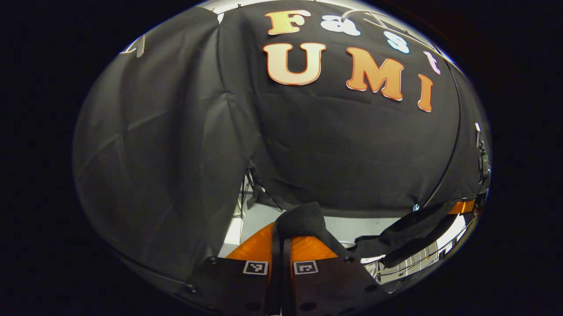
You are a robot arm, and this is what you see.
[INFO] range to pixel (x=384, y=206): 97 centimeters.
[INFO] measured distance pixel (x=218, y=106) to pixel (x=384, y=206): 162 centimeters.
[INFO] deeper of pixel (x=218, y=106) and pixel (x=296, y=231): Pixel (x=218, y=106).
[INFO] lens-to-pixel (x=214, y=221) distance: 76 centimeters.
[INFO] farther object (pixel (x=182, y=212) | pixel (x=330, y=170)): Pixel (x=330, y=170).
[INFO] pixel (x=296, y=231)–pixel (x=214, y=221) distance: 87 centimeters.
